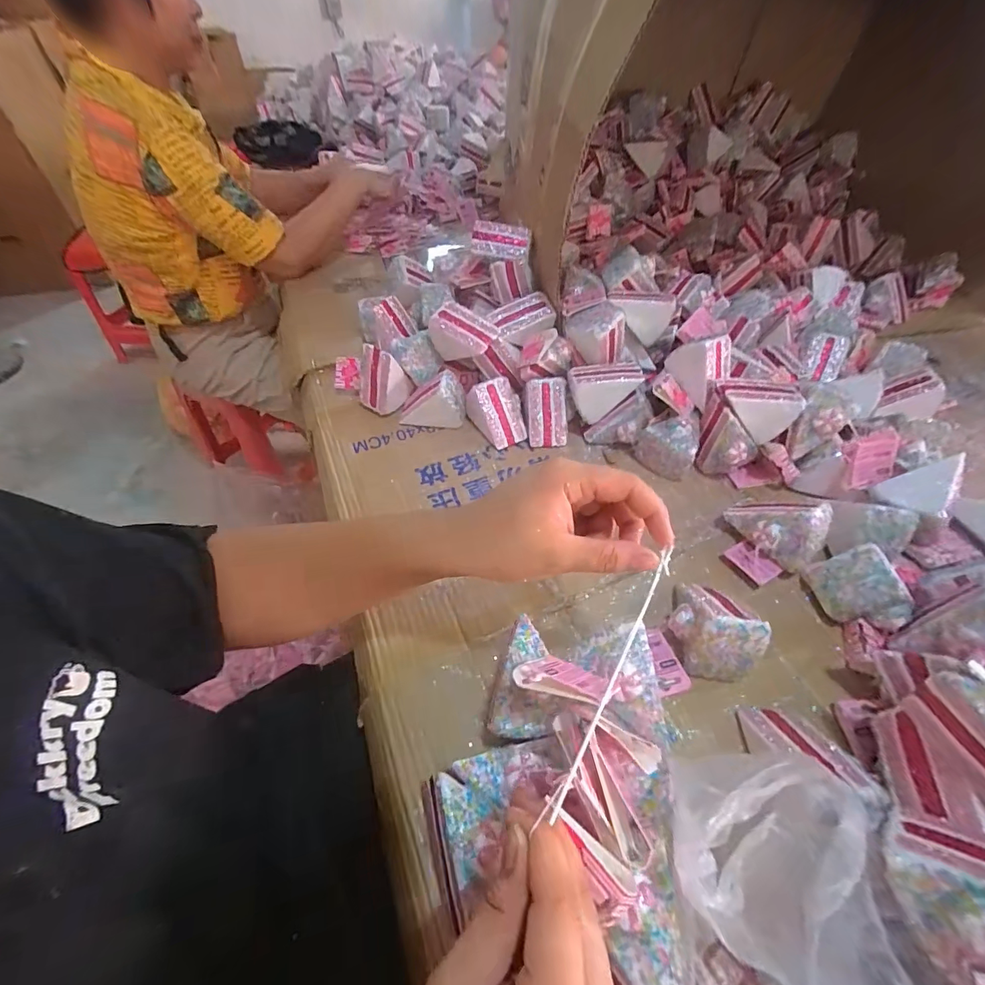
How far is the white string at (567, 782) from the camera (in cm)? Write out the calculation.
Edge pixels: (671, 553), (547, 821)
Physical size ≈ 16.9 cm
Size in the image = √((671 - 547)² + (821 - 553)²) = 295 px
Focal length ≈ 440 px
Depth = focal length · physical size / size in the image = 440 · 16.9 / 295 = 25.2 cm
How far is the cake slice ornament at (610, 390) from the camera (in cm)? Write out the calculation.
Edge pixels: (566, 379), (645, 379)
Physical size ≈ 10.2 cm
Size in the image = 645 - 566 = 79 px
Depth = focal length · physical size / size in the image = 440 · 10.2 / 79 = 56.8 cm
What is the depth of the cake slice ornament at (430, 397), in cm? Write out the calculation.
Edge pixels: (400, 413), (466, 413)
Physical size ≈ 9.0 cm
Size in the image = 466 - 400 = 66 px
Depth = focal length · physical size / size in the image = 440 · 9.0 / 66 = 60.0 cm
